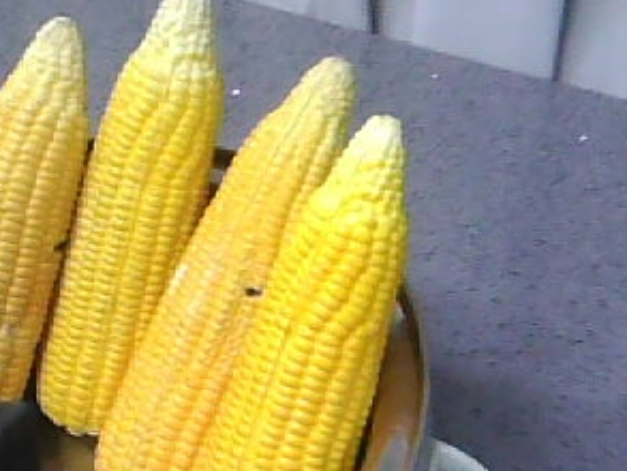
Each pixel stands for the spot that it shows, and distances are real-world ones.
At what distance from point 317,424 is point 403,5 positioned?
1.456 ft

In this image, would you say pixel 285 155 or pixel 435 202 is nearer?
pixel 285 155

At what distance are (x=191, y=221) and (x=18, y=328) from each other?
0.075 metres

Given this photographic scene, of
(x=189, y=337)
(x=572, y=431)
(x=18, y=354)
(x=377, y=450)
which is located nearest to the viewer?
(x=377, y=450)

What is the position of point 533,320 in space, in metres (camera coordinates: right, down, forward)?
(0.116, 0.045, 0.557)

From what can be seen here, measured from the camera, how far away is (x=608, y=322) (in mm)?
555

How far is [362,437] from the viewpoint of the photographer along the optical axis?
0.366 meters

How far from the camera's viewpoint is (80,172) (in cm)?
40.8

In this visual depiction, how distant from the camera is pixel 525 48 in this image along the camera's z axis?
697 mm

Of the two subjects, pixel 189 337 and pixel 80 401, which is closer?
pixel 189 337

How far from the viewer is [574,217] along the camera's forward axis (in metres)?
0.613

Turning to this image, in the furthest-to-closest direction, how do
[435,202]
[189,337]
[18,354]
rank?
[435,202] → [18,354] → [189,337]

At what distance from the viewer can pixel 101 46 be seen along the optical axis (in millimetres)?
740

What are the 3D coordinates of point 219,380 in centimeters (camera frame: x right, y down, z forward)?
(-3.3, 5.2, 38.3)

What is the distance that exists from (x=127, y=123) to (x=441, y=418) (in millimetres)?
218

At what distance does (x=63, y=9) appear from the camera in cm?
77.3

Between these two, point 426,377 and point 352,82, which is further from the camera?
point 352,82

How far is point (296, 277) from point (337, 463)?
64mm

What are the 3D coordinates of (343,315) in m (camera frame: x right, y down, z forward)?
(0.010, 0.026, 0.344)

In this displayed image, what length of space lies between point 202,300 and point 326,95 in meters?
0.088

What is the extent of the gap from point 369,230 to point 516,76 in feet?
1.312

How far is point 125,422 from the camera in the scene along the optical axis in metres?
0.390

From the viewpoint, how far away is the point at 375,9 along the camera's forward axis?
2.428 ft
